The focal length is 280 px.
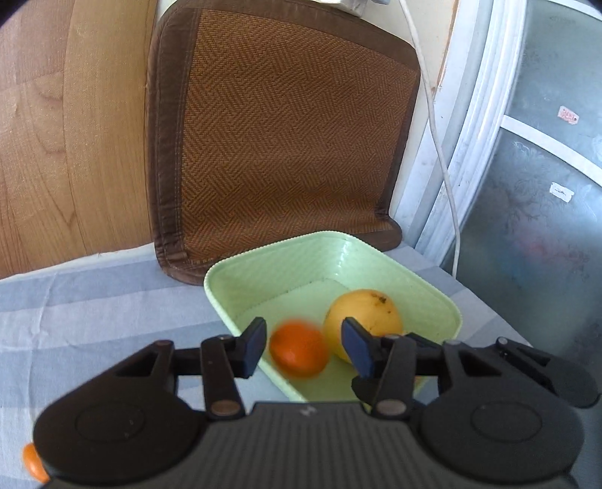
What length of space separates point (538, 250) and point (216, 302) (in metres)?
0.453

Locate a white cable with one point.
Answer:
[440, 151]

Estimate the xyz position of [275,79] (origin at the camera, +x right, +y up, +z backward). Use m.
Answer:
(-0.034, 0.190, -0.252)

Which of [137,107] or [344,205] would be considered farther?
[344,205]

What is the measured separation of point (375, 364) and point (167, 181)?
27.0 cm

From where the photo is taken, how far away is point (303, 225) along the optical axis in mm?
396

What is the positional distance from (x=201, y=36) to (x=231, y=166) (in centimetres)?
14.9

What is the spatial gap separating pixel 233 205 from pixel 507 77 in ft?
1.540

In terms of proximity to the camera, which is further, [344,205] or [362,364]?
[344,205]

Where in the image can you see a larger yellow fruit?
[363, 320]

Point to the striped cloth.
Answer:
[94, 301]

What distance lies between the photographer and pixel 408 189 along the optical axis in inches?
20.09

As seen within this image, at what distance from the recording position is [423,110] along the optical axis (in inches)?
16.33

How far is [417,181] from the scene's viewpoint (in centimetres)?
48.8

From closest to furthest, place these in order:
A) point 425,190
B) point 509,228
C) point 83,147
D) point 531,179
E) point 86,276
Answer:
point 83,147 → point 86,276 → point 531,179 → point 509,228 → point 425,190

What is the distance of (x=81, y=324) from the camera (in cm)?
19.3

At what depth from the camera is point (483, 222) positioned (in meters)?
0.415

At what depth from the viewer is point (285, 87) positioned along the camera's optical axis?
0.265m

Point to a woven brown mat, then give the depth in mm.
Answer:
(282, 132), 300 mm

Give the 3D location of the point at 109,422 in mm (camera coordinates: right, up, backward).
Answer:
(-47, -39, -45)

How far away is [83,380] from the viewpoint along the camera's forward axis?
5.93 inches
